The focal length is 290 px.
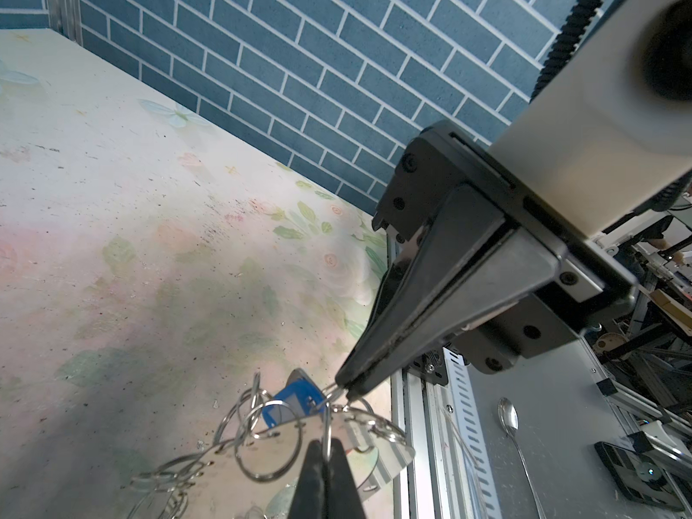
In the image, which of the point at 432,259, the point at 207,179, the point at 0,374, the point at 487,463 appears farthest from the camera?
the point at 207,179

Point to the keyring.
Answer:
(299,442)

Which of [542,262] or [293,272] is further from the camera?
[293,272]

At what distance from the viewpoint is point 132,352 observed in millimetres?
232

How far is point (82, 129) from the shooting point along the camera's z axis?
382 millimetres

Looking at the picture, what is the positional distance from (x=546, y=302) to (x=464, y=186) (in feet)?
0.20

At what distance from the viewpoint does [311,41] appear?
549mm

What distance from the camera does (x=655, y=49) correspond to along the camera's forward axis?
7.3 centimetres

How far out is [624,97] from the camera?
80mm

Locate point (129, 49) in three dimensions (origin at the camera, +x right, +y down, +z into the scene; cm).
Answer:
(-42.9, -38.5, 57.4)

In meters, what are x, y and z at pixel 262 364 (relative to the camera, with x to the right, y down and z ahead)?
(-0.087, 0.102, 0.287)

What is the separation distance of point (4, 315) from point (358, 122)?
22.93 inches

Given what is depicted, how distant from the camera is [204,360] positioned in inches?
10.20

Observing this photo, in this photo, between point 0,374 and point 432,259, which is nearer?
point 432,259

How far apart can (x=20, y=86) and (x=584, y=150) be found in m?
0.61

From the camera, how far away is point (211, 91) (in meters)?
0.60

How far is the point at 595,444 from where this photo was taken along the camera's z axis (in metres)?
0.49

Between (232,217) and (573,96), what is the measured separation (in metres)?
0.39
